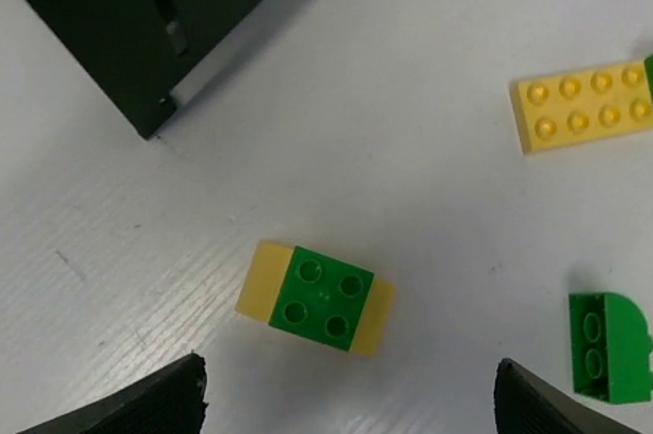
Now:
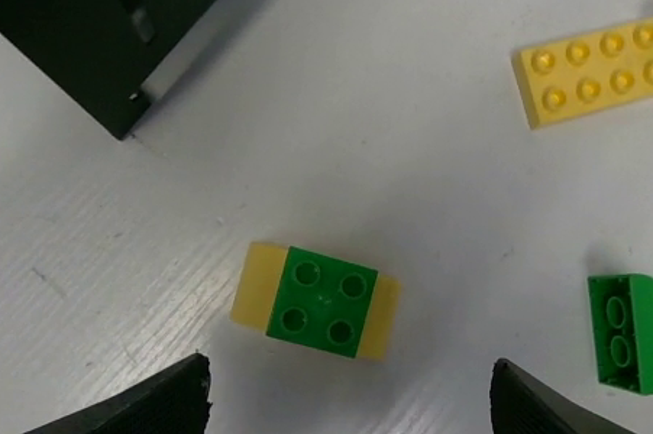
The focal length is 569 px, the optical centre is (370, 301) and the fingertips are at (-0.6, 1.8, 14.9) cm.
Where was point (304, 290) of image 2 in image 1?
[306, 286]
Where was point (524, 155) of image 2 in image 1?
[517, 178]
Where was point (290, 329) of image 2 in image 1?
[291, 320]
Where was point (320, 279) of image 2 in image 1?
[321, 277]
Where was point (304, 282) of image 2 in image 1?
[307, 279]
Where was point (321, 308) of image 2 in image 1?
[320, 303]
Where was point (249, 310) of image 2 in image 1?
[254, 302]
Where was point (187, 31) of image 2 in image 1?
[215, 44]
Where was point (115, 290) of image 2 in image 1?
[131, 276]
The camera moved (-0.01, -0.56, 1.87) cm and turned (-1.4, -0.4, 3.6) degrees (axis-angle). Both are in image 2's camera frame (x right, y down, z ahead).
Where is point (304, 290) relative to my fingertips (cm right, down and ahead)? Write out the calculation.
Same point in image 1: (306, 286)
Lens distortion: small
Corrected for the turn = (306, 286) rotated by (1.4, 0.4, -3.6) degrees = (309, 276)
Shift in y = 276 − 290 = -14 px
Pixels from centre = 276 − 301 = -25 px
Depth = (focal length × move down − pixels from centre × move ahead) ÷ shift = (569 × (-0.56) − (-25) × 1.87) ÷ (-14) = (-318.64 − (-46.75)) ÷ (-14) = -271.89 ÷ (-14) = 19.4 cm
Right of the camera = (x − centre x) × depth ÷ focal length = (304 − 370) × 19.4 ÷ 569 = -2.3 cm
Down from the camera = (y − centre y) × depth ÷ focal length = (290 − 301) × 19.4 ÷ 569 = -0.4 cm
Offset = (right, down, depth) − fingertips = (-2.3, -0.4, 19.4) − (-0.6, 1.8, 14.9) = (-1.7, -2.2, 4.5) cm
If I closed now, would that point be between the fingertips? no
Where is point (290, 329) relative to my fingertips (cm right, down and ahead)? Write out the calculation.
Same point in image 1: (291, 320)
Lens distortion: small
Corrected for the turn = (291, 320) rotated by (1.4, 0.4, -3.6) degrees = (296, 311)
Shift in y = 311 − 329 = -18 px
Pixels from centre = 311 − 301 = 10 px
Depth = (focal length × move down − pixels from centre × move ahead) ÷ shift = (569 × (-0.56) − 10 × 1.87) ÷ (-18) = (-318.64 − 18.7) ÷ (-18) = -337.34 ÷ (-18) = 18.7 cm
Right of the camera = (x − centre x) × depth ÷ focal length = (290 − 370) × 18.7 ÷ 569 = -2.6 cm
Down from the camera = (y − centre y) × depth ÷ focal length = (329 − 301) × 18.7 ÷ 569 = 0.9 cm
Offset = (right, down, depth) − fingertips = (-2.6, 0.9, 18.7) − (-0.6, 1.8, 14.9) = (-2.0, -0.9, 3.8) cm
If I closed now, would that point be between the fingertips? no
